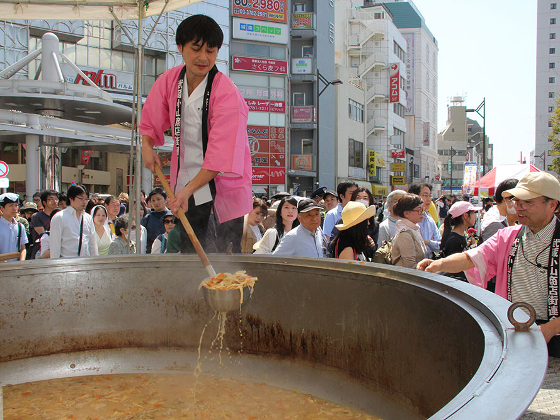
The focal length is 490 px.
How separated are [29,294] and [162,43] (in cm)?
2829

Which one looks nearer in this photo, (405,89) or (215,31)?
(215,31)

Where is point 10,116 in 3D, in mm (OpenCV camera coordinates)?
(-9447, -3289, 17127)

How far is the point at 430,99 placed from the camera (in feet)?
242

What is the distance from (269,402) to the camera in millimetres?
3072

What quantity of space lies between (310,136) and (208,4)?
45.3 feet

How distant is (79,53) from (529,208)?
2824 cm

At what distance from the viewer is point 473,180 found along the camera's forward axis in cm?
1748

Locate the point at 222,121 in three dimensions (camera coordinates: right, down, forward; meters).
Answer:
(-0.36, -0.55, 3.06)

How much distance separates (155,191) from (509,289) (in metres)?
5.41

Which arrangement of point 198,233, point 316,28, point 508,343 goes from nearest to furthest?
1. point 508,343
2. point 198,233
3. point 316,28

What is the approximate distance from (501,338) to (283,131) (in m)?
35.8

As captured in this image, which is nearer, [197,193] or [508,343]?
[508,343]

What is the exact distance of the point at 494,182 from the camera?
1150 cm

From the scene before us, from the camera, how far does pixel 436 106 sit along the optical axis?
260 feet

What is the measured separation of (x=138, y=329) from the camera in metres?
3.51

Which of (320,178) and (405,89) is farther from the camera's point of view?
(405,89)

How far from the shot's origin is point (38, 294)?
3227 millimetres

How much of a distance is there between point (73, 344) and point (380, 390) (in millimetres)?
2089

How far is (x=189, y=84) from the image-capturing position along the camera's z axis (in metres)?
3.24

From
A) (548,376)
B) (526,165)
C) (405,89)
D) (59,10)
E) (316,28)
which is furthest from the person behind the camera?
(405,89)

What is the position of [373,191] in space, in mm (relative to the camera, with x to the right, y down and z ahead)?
(9555, -1927, 50366)

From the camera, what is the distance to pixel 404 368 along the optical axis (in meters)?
2.60
